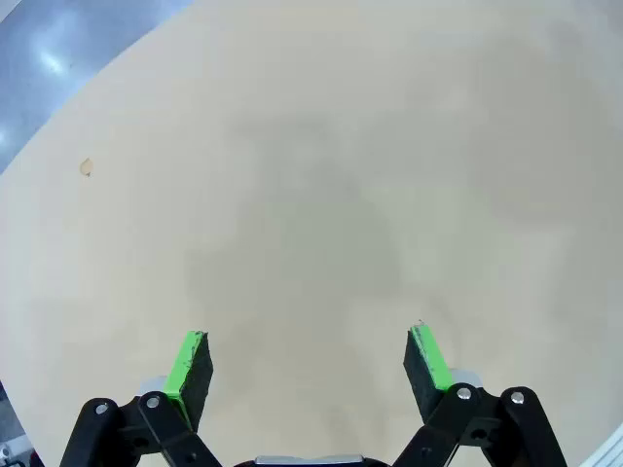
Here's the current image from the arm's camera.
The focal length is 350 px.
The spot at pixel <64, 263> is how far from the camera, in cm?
28.0 cm.

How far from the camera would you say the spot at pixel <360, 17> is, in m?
0.280 m.

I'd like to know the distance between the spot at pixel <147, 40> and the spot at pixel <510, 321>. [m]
0.429 m.

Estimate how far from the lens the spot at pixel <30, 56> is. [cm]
145.5 cm.

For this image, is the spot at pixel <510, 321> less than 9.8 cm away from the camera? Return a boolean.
False

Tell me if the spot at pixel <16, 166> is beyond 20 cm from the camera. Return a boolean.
True

